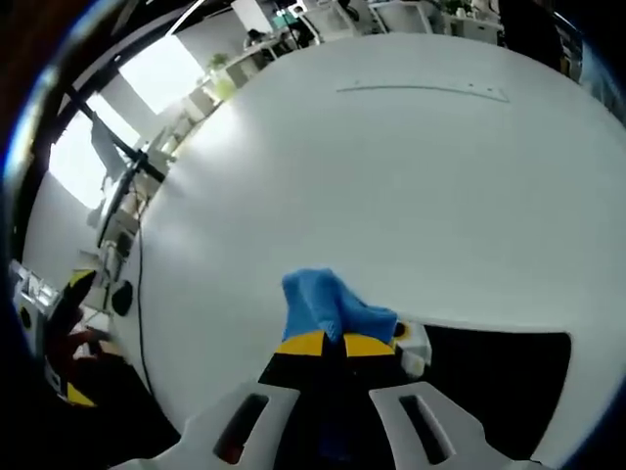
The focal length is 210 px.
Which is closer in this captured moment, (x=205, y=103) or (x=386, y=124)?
(x=386, y=124)

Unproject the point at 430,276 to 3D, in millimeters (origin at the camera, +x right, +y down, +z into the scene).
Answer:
(76, 26, 133)

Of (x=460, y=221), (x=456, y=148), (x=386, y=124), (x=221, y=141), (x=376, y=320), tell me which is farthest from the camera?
(x=221, y=141)

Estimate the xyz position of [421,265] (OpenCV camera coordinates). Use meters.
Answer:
(0.071, 0.019, 0.139)

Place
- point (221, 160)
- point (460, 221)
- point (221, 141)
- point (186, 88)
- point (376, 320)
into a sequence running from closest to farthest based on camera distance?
point (376, 320) < point (460, 221) < point (221, 160) < point (221, 141) < point (186, 88)

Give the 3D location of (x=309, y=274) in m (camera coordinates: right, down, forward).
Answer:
(-0.009, 0.022, 0.132)

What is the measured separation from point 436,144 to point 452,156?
0.075 feet

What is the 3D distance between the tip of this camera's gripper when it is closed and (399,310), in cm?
4.2

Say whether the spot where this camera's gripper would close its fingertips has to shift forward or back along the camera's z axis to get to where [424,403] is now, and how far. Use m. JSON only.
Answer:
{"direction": "back", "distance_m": 0.081}

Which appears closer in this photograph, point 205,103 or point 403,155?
point 403,155

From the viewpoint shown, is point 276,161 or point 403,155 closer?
point 403,155

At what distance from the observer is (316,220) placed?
0.186 m

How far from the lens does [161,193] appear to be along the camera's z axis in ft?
1.292

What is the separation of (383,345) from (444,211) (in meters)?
0.118

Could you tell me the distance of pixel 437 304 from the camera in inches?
4.84

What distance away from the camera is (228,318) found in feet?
0.573

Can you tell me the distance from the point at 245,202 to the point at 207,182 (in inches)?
5.06

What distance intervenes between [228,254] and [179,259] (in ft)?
0.358

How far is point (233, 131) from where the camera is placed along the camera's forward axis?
361mm

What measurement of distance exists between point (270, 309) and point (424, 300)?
123 mm

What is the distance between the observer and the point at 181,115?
3040 millimetres

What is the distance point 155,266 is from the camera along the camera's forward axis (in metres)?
0.269

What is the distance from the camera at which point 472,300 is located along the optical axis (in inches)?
4.48

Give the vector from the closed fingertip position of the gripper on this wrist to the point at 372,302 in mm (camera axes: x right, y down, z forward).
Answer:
(23, -11, 13)

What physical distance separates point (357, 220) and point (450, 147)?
0.131 m

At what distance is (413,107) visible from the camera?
21.5 cm

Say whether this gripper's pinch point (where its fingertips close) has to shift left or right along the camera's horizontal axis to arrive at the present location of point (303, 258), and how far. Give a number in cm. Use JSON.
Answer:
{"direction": "left", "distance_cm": 2.9}
